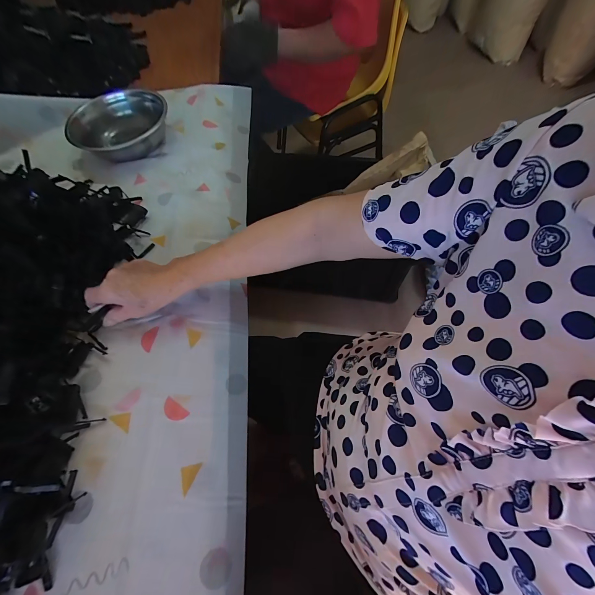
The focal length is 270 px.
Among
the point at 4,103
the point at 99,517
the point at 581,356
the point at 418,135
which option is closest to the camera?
the point at 581,356

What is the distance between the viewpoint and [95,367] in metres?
0.383

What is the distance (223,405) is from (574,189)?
15.17 inches

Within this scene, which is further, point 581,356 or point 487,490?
point 487,490

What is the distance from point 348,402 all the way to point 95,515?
0.315m

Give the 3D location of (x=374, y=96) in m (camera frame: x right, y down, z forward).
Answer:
(0.264, -0.687, 0.920)

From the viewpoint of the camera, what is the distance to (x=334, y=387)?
0.399m

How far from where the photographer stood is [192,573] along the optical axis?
0.275m

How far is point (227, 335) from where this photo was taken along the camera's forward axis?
0.396m

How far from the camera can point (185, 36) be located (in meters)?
0.897

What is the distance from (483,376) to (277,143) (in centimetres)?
139.7

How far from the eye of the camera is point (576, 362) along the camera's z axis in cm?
15.7

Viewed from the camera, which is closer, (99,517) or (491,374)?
(491,374)

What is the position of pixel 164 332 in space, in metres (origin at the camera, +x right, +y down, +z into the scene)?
(-0.197, 0.052, 0.399)

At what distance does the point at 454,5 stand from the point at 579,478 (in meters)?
2.280

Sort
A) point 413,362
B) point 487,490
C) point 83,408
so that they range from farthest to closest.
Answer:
point 83,408 > point 413,362 > point 487,490

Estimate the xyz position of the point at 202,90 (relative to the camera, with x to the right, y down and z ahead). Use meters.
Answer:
(-0.230, -0.501, 0.653)

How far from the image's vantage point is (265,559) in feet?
1.318

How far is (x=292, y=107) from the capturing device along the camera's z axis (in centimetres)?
88.2

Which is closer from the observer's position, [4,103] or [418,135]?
[4,103]

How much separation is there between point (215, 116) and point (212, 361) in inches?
24.36

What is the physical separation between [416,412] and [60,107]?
906 millimetres

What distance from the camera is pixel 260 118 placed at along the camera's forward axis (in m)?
0.952
